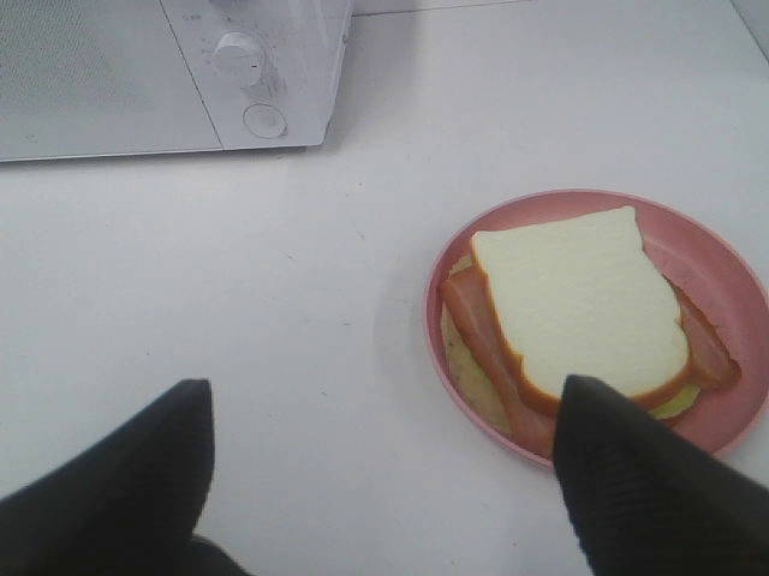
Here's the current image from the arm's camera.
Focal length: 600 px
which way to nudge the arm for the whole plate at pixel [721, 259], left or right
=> right
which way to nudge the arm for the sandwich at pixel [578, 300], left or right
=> right
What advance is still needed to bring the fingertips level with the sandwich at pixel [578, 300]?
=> 23.0 centimeters
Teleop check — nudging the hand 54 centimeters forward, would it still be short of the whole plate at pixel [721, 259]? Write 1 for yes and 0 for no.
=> 0
